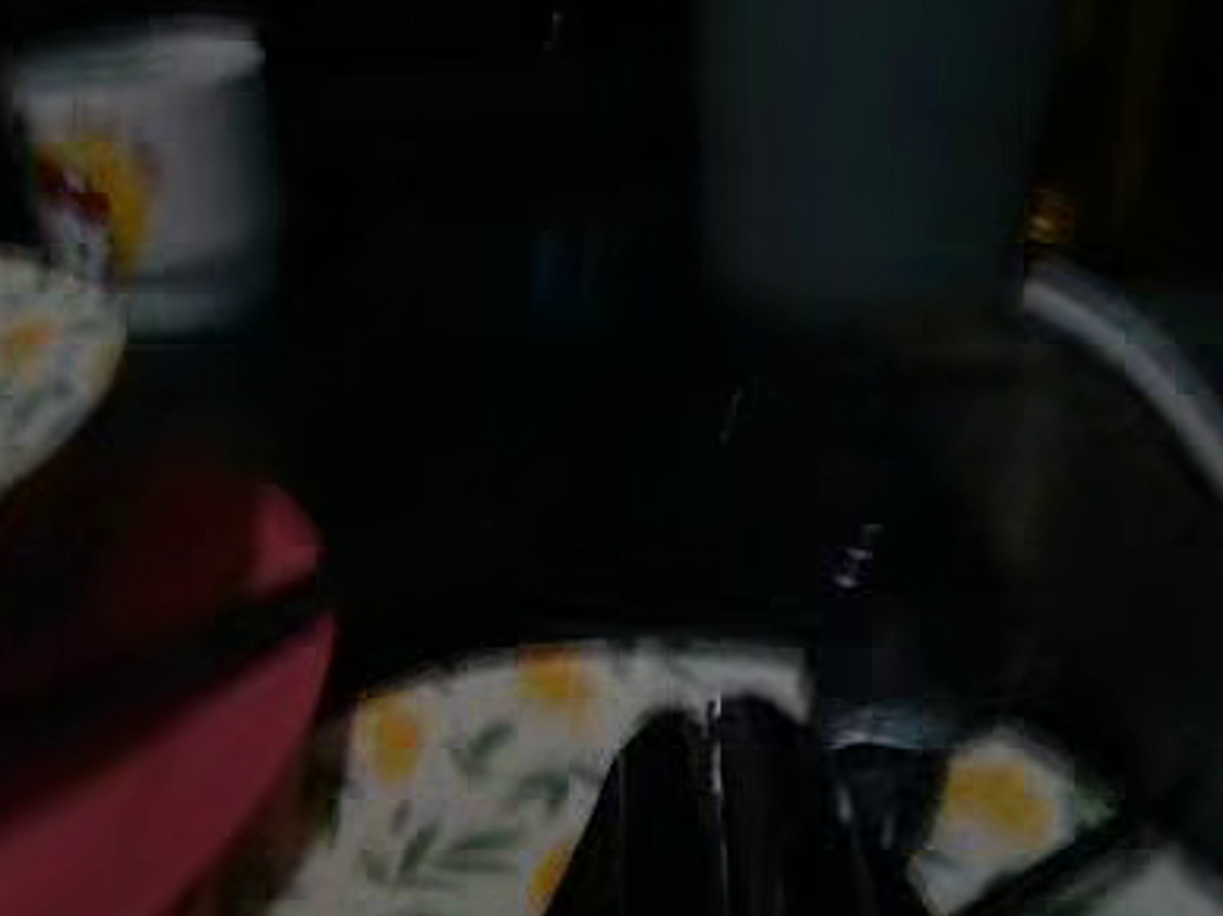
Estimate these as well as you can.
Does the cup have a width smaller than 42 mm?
no
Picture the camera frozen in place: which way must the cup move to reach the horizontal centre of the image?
right
